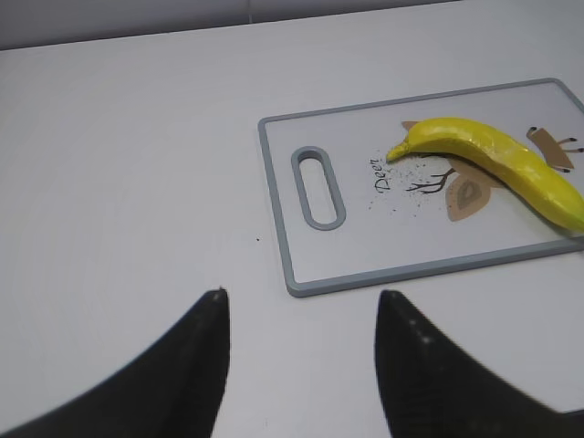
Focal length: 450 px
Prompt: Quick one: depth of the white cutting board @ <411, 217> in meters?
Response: 0.415

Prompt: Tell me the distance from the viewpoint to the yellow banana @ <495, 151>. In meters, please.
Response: 0.425

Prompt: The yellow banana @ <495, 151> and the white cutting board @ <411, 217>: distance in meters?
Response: 0.103

